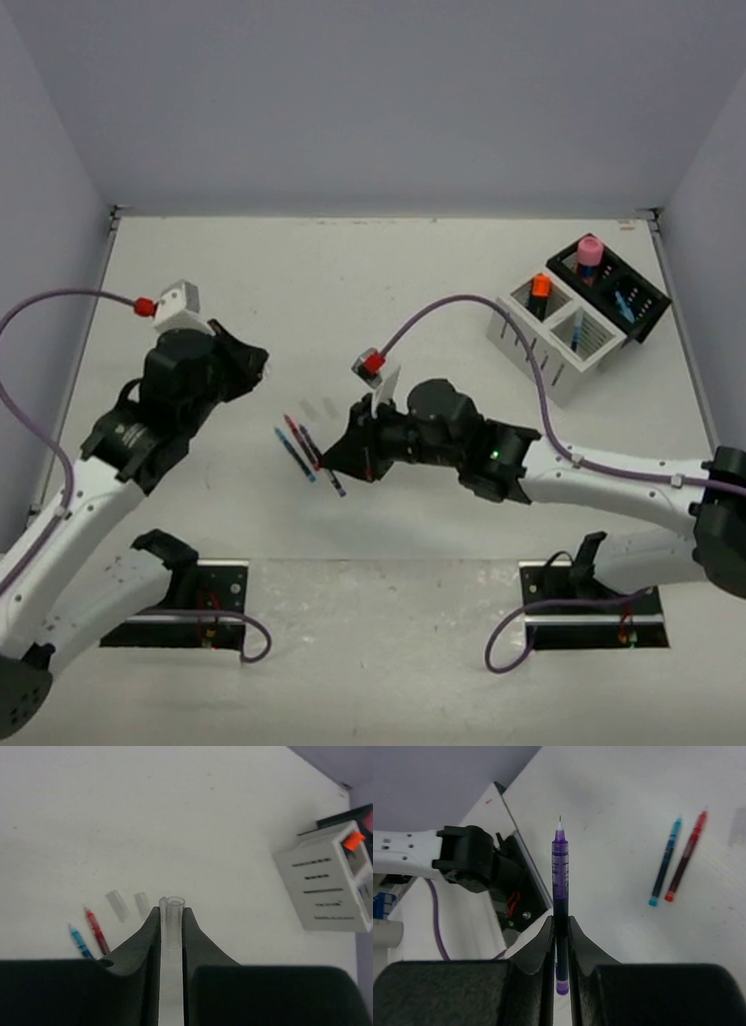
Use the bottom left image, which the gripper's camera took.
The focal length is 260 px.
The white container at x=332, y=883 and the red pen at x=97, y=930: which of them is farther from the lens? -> the white container
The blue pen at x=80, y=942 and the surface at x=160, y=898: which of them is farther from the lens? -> the surface at x=160, y=898
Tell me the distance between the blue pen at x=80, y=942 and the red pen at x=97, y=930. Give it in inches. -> 0.9 inches
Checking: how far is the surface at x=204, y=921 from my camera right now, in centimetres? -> 43.2 centimetres
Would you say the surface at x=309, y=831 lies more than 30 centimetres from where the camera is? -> yep
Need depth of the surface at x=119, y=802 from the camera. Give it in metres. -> 0.371 metres
